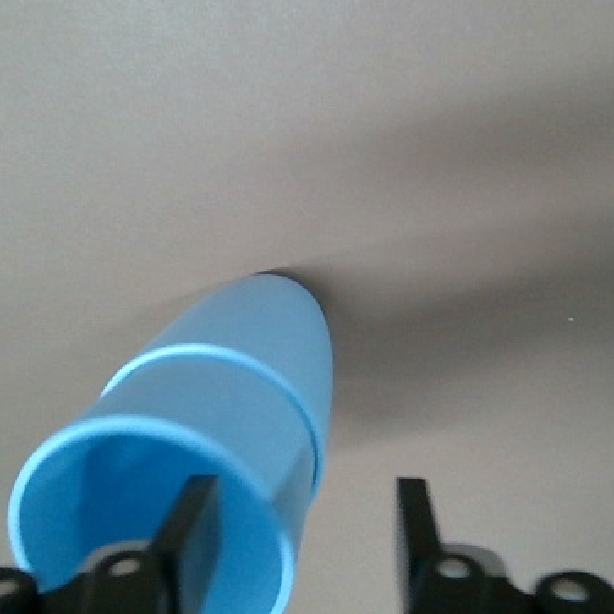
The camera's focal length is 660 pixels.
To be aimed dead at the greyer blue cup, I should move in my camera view up.
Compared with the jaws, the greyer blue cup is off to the left.
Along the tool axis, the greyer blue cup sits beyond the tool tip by 1.7 cm.
